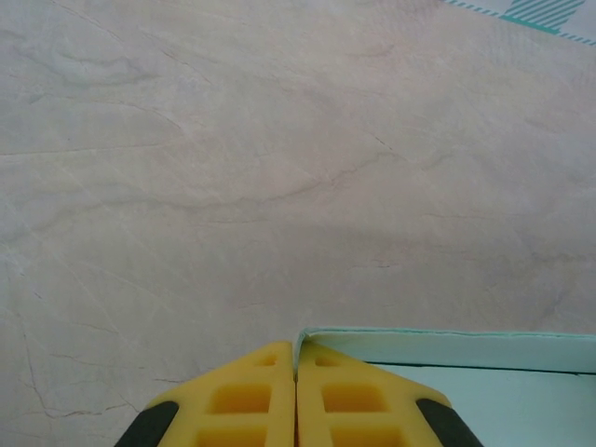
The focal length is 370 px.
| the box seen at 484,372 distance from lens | 12 cm |
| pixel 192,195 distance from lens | 24 cm |
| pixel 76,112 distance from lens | 25 cm |
